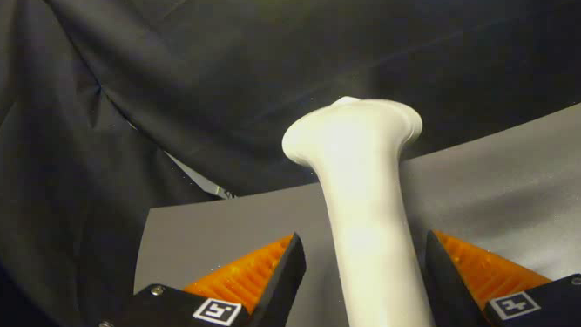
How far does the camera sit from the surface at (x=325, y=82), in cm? approximately 60.9 cm
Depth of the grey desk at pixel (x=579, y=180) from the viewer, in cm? approximately 10.3 cm
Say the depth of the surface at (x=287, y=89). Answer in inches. approximately 24.9 in
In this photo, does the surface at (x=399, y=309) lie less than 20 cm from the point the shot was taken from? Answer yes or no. yes
